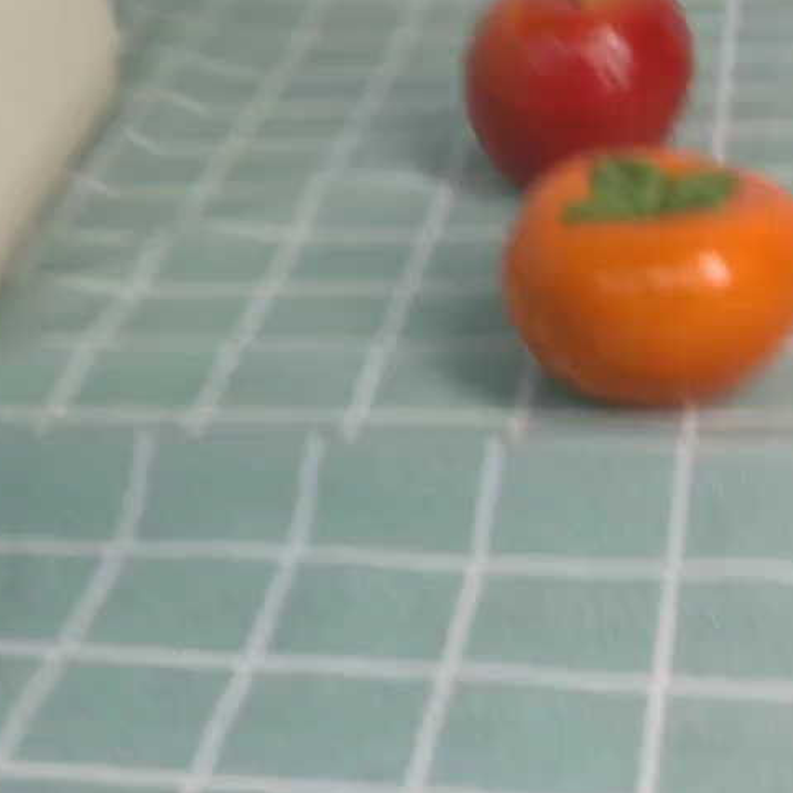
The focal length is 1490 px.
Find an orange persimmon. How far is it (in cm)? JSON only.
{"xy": [662, 252], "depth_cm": 38.3}
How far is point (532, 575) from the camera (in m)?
0.374
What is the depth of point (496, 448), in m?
0.409
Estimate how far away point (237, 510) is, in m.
0.409
